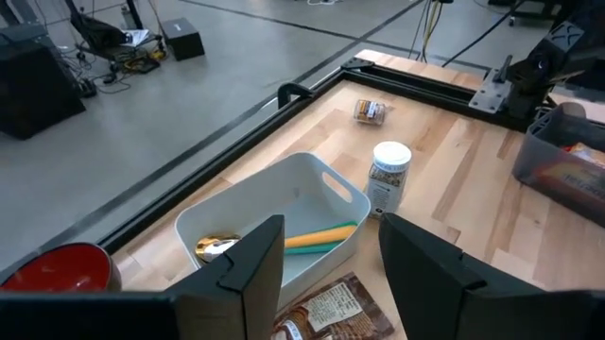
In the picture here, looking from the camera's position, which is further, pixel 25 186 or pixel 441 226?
pixel 25 186

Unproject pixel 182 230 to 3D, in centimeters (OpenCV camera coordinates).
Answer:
(-14.0, 6.7, 35.0)

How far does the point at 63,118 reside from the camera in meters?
2.17

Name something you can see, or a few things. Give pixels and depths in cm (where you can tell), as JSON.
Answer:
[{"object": "white bin", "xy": [274, 209]}, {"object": "brown packet", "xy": [325, 312], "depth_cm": 33.1}]

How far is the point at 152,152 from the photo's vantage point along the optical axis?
6.306 ft

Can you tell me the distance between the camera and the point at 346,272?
0.37m

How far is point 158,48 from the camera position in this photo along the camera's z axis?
2.91 meters

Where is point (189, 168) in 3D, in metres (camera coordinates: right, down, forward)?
(-0.680, -0.025, 1.796)

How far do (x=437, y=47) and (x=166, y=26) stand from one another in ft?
8.69

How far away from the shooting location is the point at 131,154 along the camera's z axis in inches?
75.35

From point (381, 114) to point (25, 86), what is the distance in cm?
239.2

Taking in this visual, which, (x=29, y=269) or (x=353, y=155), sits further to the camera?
(x=353, y=155)

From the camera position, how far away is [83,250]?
34.0 cm

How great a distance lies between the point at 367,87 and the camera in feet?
2.28

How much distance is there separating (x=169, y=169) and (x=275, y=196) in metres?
1.57

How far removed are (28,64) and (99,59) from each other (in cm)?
108.9

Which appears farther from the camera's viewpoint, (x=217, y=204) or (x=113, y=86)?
(x=113, y=86)

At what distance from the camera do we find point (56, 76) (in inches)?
80.04
